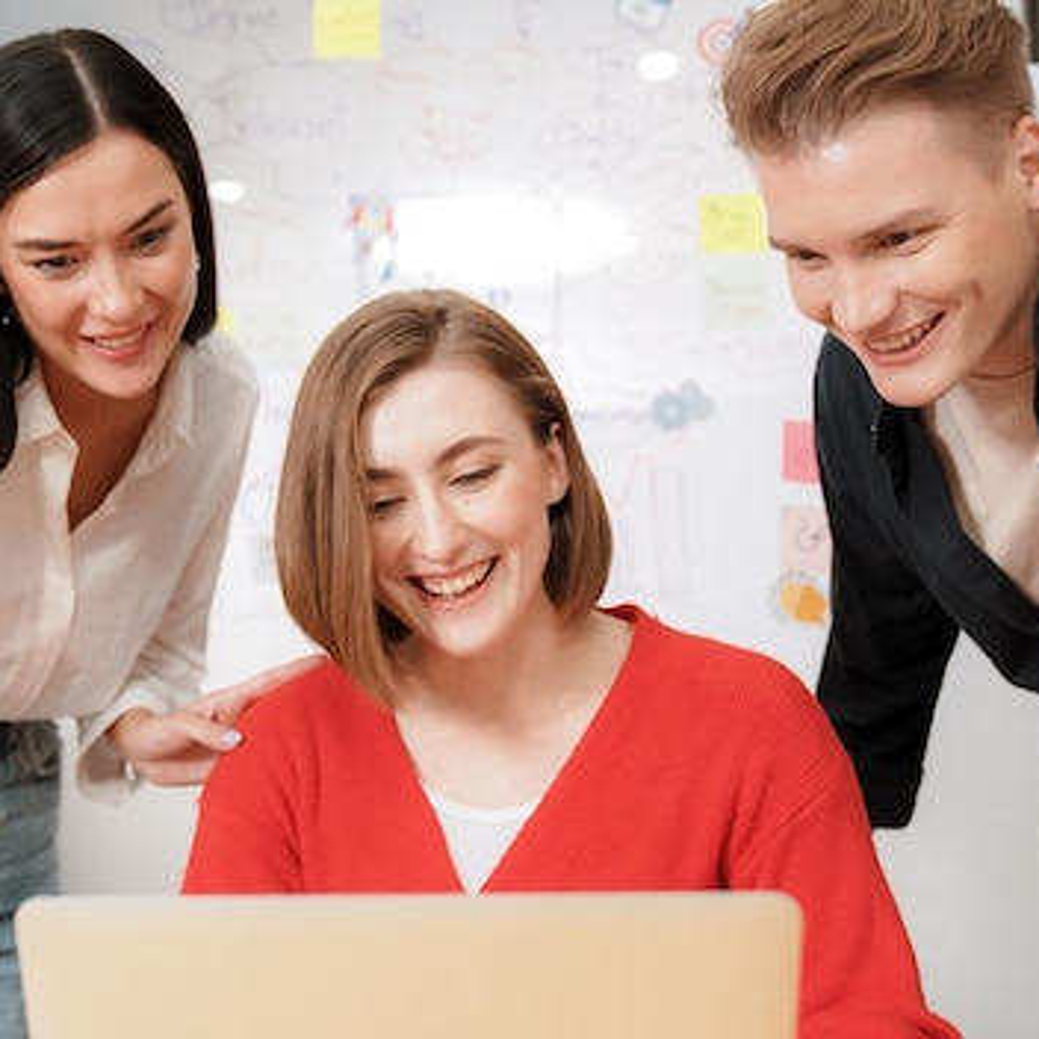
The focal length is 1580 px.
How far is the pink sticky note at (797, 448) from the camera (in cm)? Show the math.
Edge pixels: (799, 419), (799, 484)
Actual size ≈ 7.9 cm
Size in the image = 484 − 419 = 65 px
Depth = focal length × actual size / size in the image = 1580 × 7.9 / 65 = 192.0 cm
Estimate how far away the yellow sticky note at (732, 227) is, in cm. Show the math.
Edge pixels: (697, 224), (764, 224)
Actual size ≈ 8.4 cm
Size in the image = 764 − 697 = 67 px
Depth = focal length × actual size / size in the image = 1580 × 8.4 / 67 = 198.1 cm
